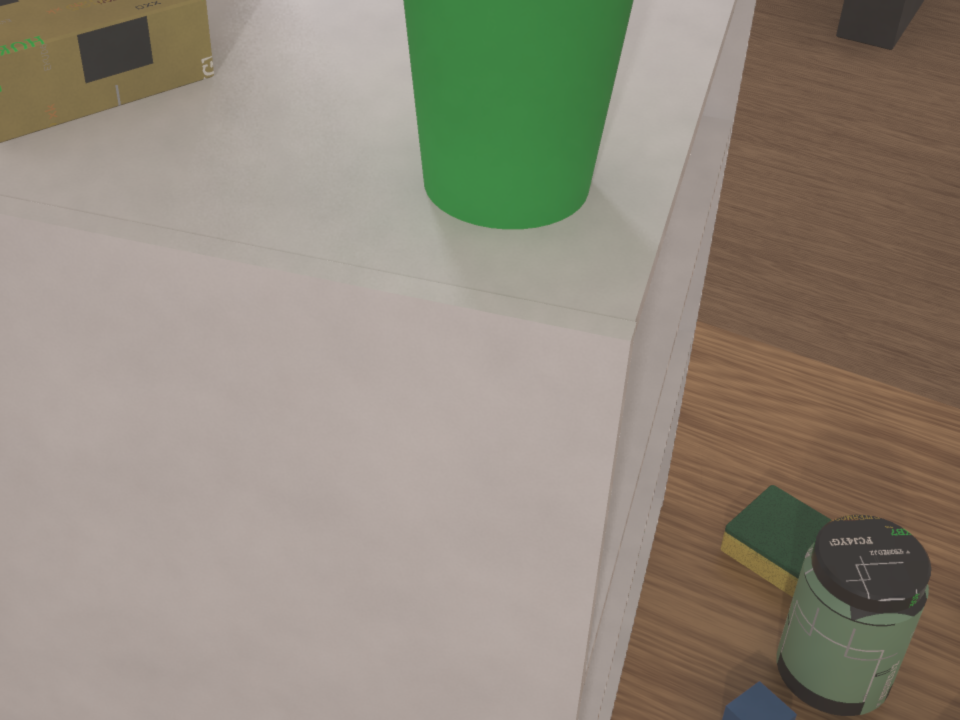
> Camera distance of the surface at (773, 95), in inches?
117.7 inches
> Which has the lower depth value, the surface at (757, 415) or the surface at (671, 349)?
the surface at (671, 349)
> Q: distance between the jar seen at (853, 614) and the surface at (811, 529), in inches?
6.2 inches
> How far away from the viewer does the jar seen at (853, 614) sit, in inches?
29.9 inches
